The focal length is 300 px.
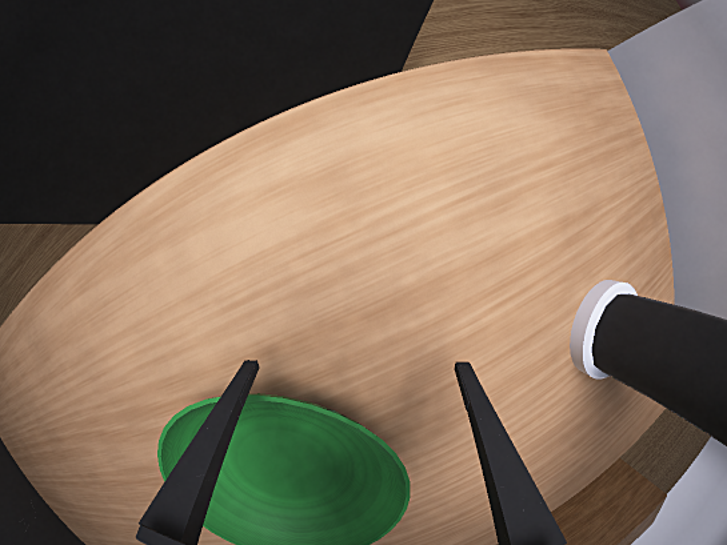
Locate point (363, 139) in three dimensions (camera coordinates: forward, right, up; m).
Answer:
(0.172, 0.000, 0.083)

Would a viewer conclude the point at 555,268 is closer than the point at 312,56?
Yes

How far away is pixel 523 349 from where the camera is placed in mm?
201

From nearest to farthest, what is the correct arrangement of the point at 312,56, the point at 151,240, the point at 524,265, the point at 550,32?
the point at 151,240, the point at 524,265, the point at 312,56, the point at 550,32

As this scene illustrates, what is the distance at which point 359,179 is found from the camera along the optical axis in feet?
0.57

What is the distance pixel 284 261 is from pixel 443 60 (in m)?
1.00

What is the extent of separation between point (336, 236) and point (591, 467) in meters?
0.41

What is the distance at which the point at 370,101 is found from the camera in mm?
169

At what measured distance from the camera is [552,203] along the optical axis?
19.0 cm

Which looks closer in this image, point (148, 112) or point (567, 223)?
point (567, 223)

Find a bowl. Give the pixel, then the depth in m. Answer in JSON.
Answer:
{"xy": [295, 479], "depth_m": 0.193}

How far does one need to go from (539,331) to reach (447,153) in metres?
0.15

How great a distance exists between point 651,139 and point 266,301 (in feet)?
1.50

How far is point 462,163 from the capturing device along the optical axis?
180 mm

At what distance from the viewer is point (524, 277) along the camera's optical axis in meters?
0.19

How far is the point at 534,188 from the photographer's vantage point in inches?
7.35

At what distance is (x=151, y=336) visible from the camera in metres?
0.17

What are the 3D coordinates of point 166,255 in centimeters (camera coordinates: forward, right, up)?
(16.9, -13.2, 1.1)
